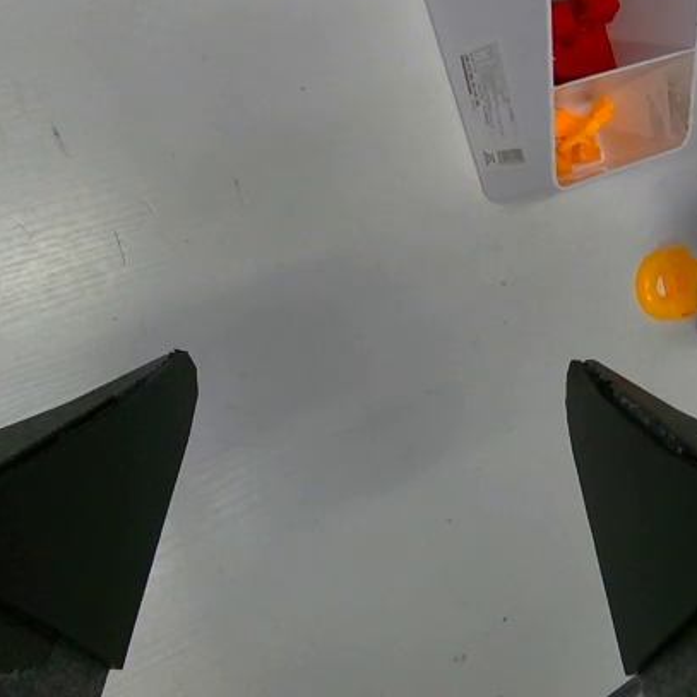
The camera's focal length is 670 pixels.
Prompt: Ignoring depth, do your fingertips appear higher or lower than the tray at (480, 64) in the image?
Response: In the image, the fingertips appear lower than the tray at (480, 64).

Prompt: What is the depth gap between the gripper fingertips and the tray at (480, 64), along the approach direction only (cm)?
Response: 23.7 cm in the pointing direction.

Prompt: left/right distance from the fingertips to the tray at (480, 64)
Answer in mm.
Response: For the tray at (480, 64): 43 mm right.

